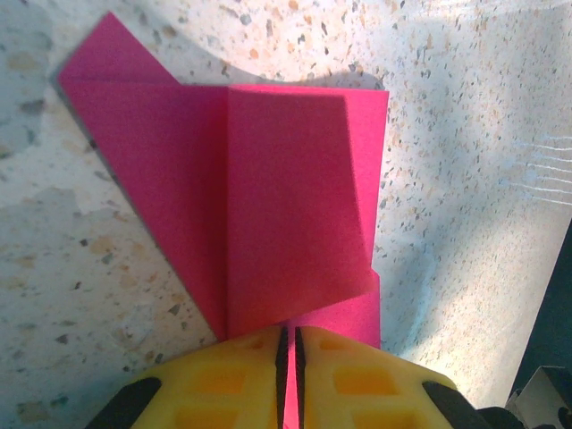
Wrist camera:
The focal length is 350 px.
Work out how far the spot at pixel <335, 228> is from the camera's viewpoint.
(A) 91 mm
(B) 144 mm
(A)
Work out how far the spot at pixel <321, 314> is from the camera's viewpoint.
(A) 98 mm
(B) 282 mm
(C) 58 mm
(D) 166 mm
(A)
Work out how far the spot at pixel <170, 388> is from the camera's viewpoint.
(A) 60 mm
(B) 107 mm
(A)
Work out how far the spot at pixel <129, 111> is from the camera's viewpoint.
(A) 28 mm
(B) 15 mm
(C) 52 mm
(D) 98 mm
(C)
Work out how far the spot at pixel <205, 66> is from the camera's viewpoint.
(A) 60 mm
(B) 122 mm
(A)
